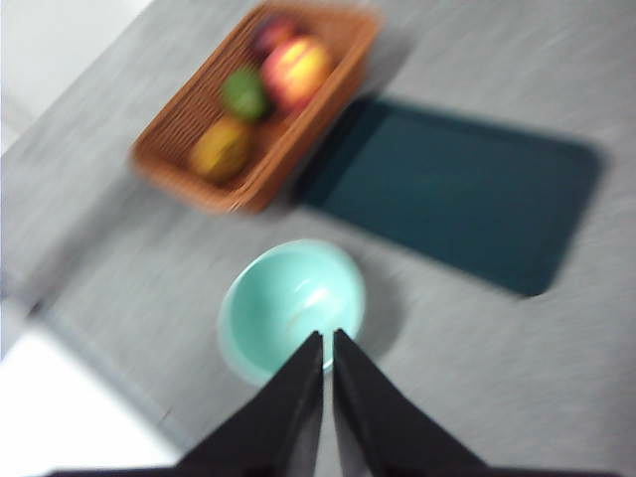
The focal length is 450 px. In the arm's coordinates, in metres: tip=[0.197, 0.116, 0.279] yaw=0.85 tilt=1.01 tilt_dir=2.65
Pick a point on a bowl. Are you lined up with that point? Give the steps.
Bowl: pixel (303, 287)
Where the gripper would land, going straight down: (445, 469)
Offset right in the picture ≈ -0.106 m
Offset up in the picture ≈ 0.154 m
Picture right, in the arm's axes = (cos(yaw), sin(yaw)) = (cos(0.85), sin(0.85)) = (0.660, 0.751)
Picture up, in the arm's axes = (-sin(yaw), cos(yaw)) = (-0.751, 0.660)
Move = offset right × picture right + offset up × picture up = -0.106 × (0.660, 0.751) + 0.154 × (-0.751, 0.660) = (-0.186, 0.022) m
New position = tip + move = (0.197, 0.116) + (-0.186, 0.022) = (0.011, 0.138) m
Distance to move = √((-0.186)² + 0.022²) = 0.187 m
Lined up (within 0.02 m)? 0.187 ≥ 0.02, so no
